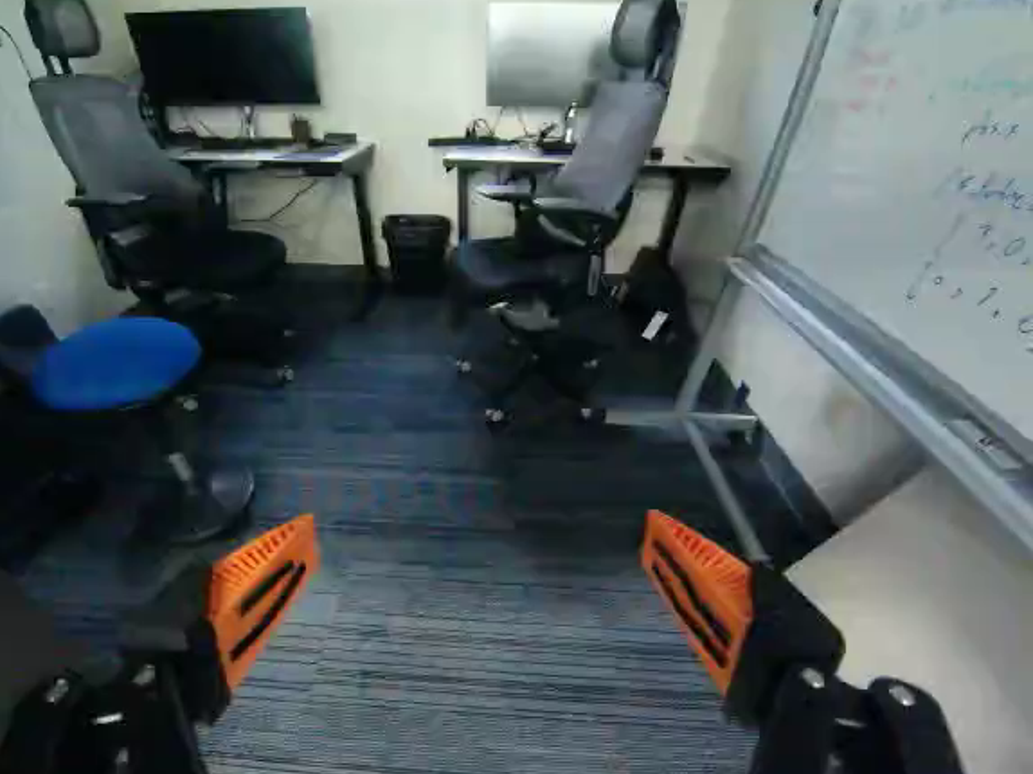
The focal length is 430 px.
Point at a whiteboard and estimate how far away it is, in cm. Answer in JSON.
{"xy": [902, 202], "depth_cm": 71.6}
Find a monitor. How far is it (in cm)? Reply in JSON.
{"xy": [202, 56], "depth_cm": 188.2}
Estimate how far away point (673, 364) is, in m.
2.015
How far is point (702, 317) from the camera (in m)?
2.025
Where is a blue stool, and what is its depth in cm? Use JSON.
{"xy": [123, 364], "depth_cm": 92.4}
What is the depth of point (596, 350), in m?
2.051
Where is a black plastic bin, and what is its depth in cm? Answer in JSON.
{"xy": [414, 238], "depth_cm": 233.6}
